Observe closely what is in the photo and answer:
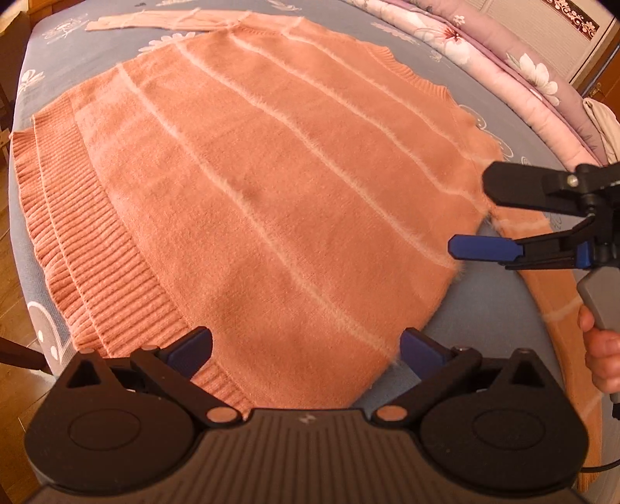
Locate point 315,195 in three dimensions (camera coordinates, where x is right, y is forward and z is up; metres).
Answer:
(0.008, 0.228, 0.051)

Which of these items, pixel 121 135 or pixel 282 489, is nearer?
pixel 282 489

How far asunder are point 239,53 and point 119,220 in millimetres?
287

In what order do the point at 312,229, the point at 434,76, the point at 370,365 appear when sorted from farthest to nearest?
1. the point at 434,76
2. the point at 312,229
3. the point at 370,365

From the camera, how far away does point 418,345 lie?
0.12m

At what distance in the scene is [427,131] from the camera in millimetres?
317

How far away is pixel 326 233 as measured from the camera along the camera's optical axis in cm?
21.5

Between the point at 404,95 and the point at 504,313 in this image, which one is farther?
the point at 404,95

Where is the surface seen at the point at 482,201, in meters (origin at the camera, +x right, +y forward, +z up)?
(0.199, 0.280, 0.067)

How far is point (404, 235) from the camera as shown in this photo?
232 mm

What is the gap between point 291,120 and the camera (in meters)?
0.26

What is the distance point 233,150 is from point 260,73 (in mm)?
148

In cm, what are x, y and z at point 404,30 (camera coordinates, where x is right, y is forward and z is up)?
(30.9, 66.1, 71.9)

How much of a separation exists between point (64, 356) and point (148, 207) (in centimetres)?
12.8

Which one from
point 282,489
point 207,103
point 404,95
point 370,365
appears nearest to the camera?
point 282,489

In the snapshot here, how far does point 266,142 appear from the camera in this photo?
241mm

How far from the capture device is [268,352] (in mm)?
171

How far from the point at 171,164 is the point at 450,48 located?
843mm

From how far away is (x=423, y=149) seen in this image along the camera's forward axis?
11.60 inches

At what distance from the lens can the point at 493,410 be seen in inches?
2.19

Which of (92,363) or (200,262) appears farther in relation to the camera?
(200,262)

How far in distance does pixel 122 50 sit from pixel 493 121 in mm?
687

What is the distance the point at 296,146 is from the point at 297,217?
77 mm
